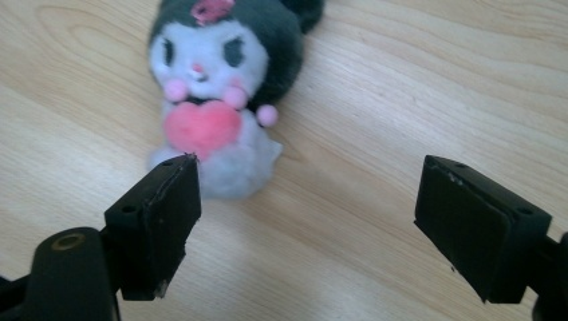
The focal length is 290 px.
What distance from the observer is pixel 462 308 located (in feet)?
0.552

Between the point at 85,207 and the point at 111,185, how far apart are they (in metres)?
0.019

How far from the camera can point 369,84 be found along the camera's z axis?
17.1cm

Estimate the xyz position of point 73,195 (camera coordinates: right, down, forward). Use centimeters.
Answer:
(-11.8, 2.0, 16.1)

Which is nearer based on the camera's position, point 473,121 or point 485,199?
point 485,199

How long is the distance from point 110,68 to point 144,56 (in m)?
0.020

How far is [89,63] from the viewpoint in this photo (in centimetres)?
16.5

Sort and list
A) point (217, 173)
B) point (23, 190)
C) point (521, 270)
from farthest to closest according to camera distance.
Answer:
point (23, 190), point (217, 173), point (521, 270)

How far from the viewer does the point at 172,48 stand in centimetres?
12.5

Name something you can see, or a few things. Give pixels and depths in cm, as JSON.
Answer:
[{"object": "plush toy", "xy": [219, 86], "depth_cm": 12.2}]

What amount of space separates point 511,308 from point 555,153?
0.317 ft

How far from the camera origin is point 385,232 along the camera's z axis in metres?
0.168

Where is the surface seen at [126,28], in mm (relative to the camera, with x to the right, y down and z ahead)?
(-90, -76, 167)

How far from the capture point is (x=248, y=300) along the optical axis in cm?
16.3

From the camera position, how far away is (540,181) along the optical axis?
0.566ft

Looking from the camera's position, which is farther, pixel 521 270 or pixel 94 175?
pixel 94 175

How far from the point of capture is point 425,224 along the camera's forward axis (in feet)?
0.302

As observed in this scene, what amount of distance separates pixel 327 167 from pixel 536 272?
0.110 m
